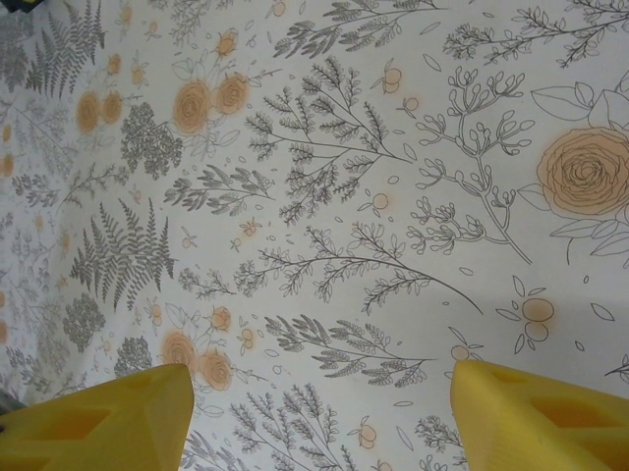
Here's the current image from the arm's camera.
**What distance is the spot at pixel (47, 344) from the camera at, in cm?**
40.6 centimetres

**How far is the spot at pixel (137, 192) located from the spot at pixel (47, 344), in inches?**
8.6 inches

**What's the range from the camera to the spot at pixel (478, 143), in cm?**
18.9 centimetres

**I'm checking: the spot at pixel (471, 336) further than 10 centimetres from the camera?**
yes

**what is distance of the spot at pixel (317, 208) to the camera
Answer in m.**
0.235 metres

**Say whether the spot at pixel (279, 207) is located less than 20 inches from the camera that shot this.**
yes

